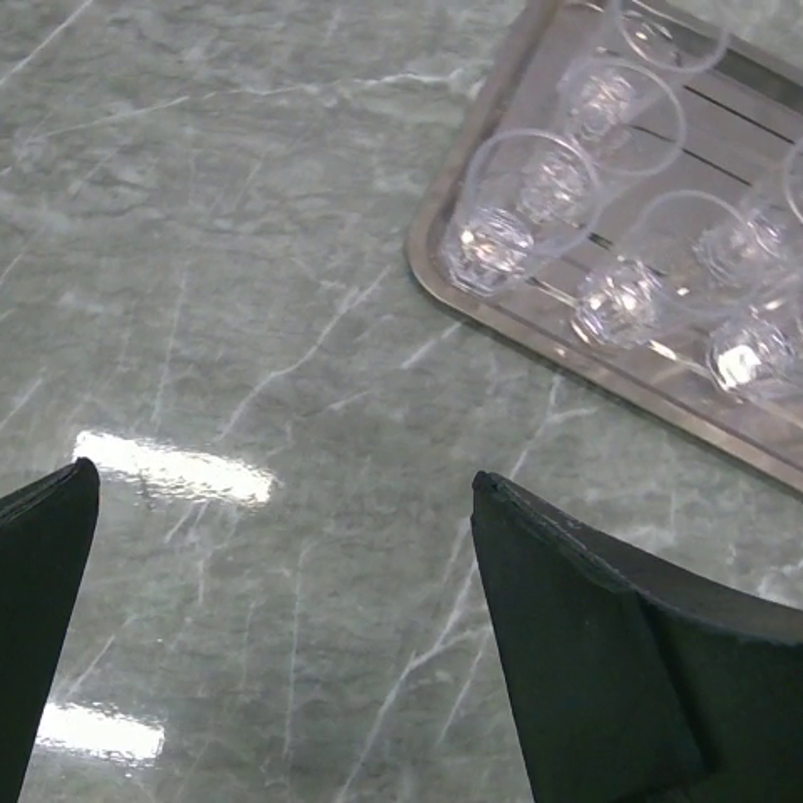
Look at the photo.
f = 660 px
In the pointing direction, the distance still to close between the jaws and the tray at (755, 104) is 33 cm.
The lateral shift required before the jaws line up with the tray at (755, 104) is 29 cm right.
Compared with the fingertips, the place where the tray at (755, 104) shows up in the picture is higher.
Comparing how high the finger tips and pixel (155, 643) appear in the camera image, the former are higher.
